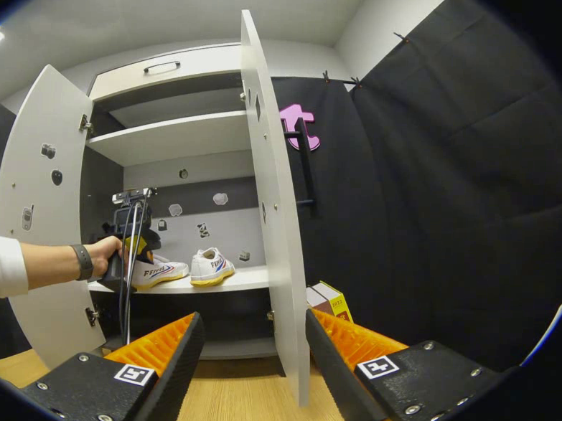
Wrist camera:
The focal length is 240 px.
What's the distance from my viewpoint to pixel (217, 153) (millimetres)?
=> Roughly 803 millimetres from the viewpoint.
For pixel (215, 267) and pixel (134, 105), which is farther from the camera?
=> The more distant is pixel (134, 105).
Work out how far pixel (144, 329) is from the camera's viewpoint. In millimetres, please.
=> 529 millimetres.
distance from pixel (217, 153) to pixel (134, 105) (millimetres)?
=> Looks like 372 millimetres.
Estimate how far from the lens pixel (111, 301) is. In millimetres, please.
=> Estimated at 500 millimetres.
At what distance from the camera does pixel (279, 46) appear (millimetres)?
=> Somewhere near 1661 millimetres.
Are the camera and pixel (80, 128) separated by more than 200 millimetres? Write 1 for yes and 0 for no.
=> 1
